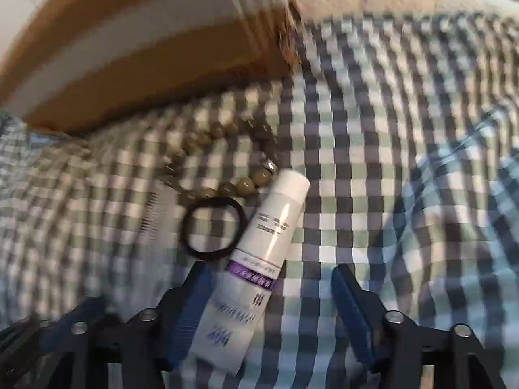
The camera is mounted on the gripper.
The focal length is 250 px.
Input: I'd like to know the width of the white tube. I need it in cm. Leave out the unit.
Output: 2.6
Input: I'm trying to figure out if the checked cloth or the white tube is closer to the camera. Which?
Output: white tube
